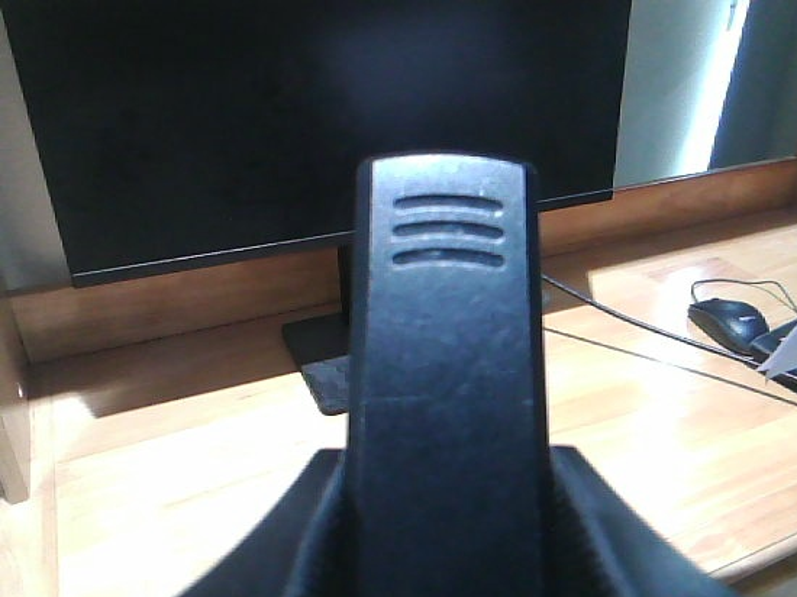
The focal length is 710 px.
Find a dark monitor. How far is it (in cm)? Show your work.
Pixel: (290, 116)
Edge pixels: (35, 142), (616, 142)
Span in the image = 616 - 35 = 581 px
True span ~ 54.5 cm
Depth = focal length * true span / span in the image = 710 * 54.5 / 581 = 66.6 cm
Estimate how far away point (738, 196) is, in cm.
107.9
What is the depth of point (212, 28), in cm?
55.7
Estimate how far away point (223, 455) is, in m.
0.62
